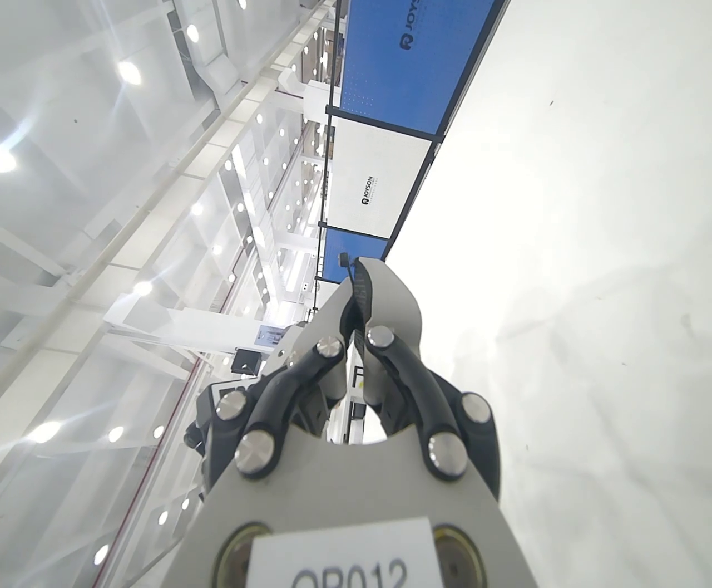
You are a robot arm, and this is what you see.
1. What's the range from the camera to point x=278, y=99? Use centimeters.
660.0 centimeters
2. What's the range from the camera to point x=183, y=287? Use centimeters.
515.0 centimeters
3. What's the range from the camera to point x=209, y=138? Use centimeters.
504.9 centimeters
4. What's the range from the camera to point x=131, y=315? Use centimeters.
398.4 centimeters
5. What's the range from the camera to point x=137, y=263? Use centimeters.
411.3 centimeters
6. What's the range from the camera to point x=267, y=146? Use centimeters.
671.0 centimeters
